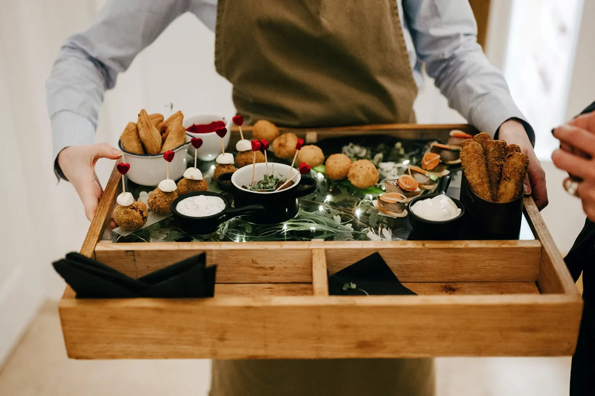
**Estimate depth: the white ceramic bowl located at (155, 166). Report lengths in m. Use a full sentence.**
Measured from the camera, the white ceramic bowl located at (155, 166) is 1.14 m away.

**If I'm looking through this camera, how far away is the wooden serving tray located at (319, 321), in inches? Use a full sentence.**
The wooden serving tray located at (319, 321) lies at roughly 35 in from the camera.

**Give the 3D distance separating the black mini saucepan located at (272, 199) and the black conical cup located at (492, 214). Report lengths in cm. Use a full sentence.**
A string stretched from the black mini saucepan located at (272, 199) to the black conical cup located at (492, 214) would measure 29 cm.

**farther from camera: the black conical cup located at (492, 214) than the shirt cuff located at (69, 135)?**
No.

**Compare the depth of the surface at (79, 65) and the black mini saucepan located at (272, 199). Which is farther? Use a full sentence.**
Of the two, the surface at (79, 65) and the black mini saucepan located at (272, 199), the farther is the surface at (79, 65).

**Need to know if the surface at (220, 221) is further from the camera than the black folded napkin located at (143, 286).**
Yes.

